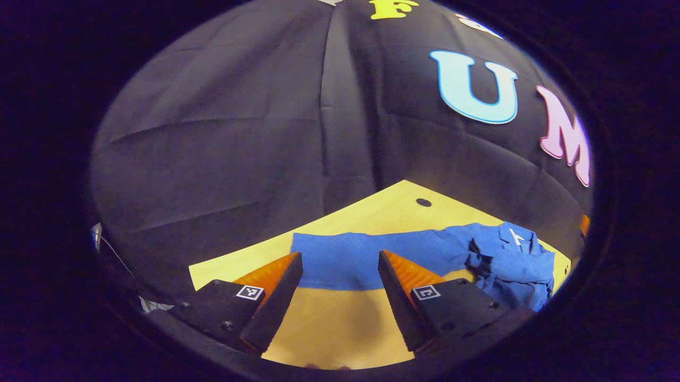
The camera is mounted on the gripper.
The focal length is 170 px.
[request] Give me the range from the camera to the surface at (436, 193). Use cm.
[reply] It's 54.3 cm away.
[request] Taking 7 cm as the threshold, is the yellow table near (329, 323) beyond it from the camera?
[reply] Yes
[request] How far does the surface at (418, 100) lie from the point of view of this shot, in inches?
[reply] Close to 18.4 in.
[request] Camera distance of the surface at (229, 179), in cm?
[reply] Approximately 53.5 cm.
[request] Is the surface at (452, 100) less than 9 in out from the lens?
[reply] No
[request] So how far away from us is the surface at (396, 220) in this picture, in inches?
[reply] Depth: 15.4 in.
